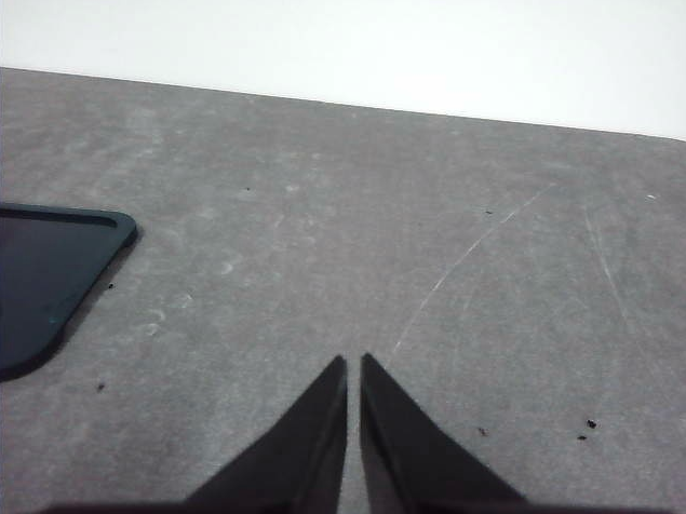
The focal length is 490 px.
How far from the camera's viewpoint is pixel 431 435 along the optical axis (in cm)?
8.3

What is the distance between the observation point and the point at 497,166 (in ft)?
1.81

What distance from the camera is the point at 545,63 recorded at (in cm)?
64.3

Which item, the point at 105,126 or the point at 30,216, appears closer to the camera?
the point at 30,216

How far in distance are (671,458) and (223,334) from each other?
0.823 ft

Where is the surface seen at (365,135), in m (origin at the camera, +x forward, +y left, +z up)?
(0.593, -0.028, 0.148)

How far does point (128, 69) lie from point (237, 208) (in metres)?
0.39

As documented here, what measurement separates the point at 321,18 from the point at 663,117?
49.2cm

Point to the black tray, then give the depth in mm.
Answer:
[40, 278], 312 mm

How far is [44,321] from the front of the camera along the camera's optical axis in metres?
0.28

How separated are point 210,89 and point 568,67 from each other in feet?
1.59

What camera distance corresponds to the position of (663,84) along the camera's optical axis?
65.2cm

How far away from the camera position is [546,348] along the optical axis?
12.16 inches

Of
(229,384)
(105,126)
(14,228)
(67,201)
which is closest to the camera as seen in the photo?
(229,384)

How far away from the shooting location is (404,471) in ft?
0.24

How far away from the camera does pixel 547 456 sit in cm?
24.2

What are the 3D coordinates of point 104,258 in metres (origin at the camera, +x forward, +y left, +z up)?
(0.329, 0.159, -0.001)

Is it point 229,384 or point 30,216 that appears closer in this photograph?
point 229,384
